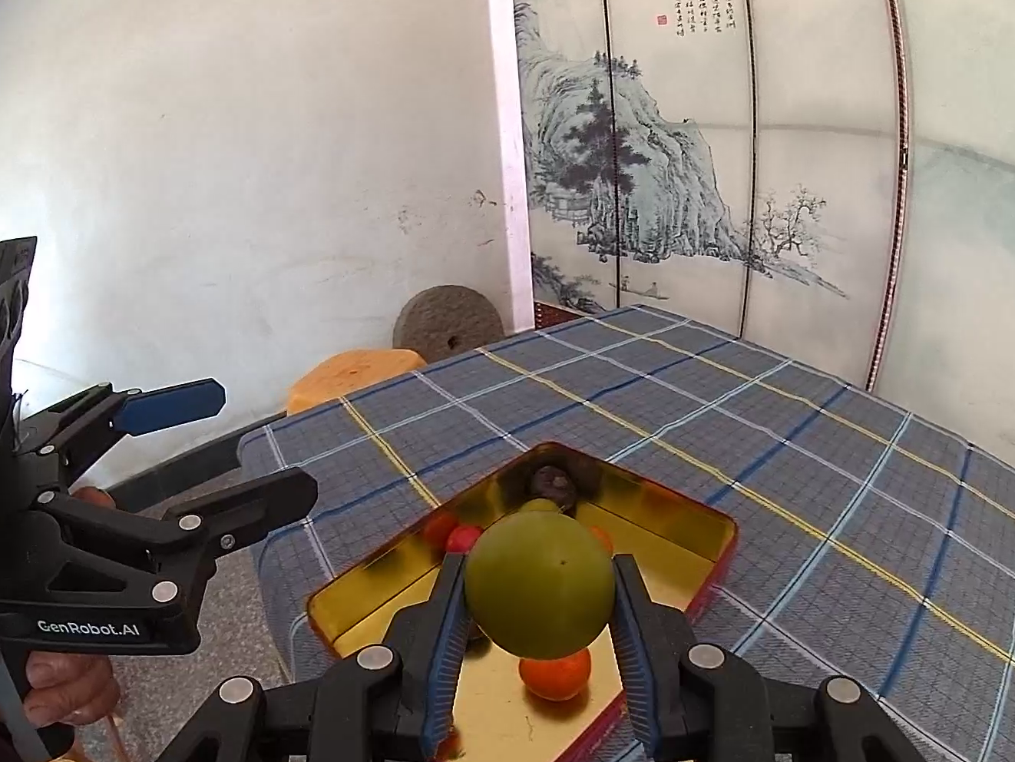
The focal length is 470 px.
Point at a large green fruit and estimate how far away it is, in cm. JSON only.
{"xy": [540, 588], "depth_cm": 10.2}
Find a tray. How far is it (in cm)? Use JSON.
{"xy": [700, 538], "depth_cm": 32.8}
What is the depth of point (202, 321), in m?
1.287
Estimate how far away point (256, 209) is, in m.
1.238
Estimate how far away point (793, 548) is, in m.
0.334
